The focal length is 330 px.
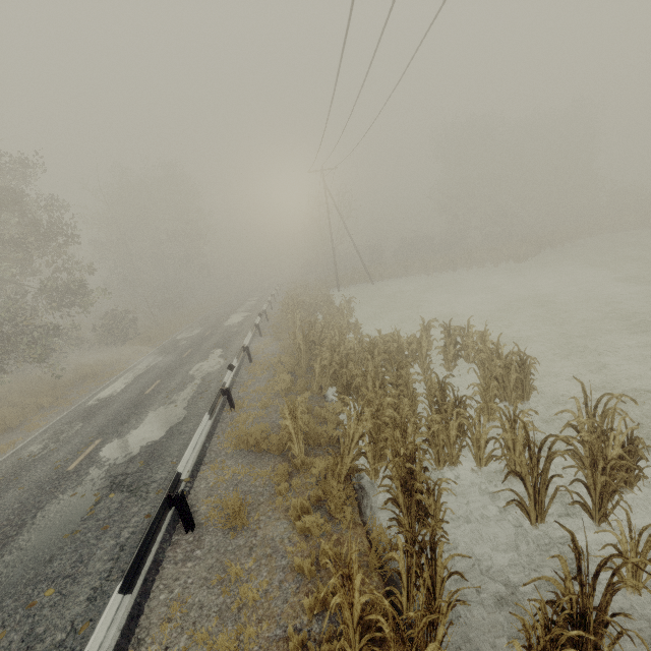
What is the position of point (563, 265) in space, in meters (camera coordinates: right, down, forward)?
(18.32, -4.59, 25.11)

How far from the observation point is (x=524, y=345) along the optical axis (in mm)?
12891

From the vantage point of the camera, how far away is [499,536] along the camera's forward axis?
542 cm

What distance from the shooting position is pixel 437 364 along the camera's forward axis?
1279 cm

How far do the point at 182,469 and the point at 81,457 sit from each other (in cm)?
491

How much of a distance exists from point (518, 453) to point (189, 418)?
9.48 meters

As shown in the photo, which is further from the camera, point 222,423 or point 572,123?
point 572,123

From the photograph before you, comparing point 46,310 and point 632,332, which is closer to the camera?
point 632,332

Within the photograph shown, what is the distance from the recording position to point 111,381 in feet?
56.9

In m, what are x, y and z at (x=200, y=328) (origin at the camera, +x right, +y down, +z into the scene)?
(-10.49, 0.21, 27.41)

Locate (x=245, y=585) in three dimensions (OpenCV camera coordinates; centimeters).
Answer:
(-122, 397, 497)

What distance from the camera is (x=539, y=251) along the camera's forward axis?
31.7 meters

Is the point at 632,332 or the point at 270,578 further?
the point at 632,332

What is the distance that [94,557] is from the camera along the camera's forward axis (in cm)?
596

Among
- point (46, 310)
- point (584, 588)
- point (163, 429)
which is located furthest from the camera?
point (46, 310)

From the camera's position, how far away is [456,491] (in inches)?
256

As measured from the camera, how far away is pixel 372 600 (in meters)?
4.48

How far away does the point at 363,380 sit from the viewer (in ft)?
31.1

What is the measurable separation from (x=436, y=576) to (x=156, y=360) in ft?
63.5

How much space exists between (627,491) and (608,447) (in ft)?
4.15

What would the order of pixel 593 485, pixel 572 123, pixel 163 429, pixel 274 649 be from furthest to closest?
pixel 572 123, pixel 163 429, pixel 593 485, pixel 274 649
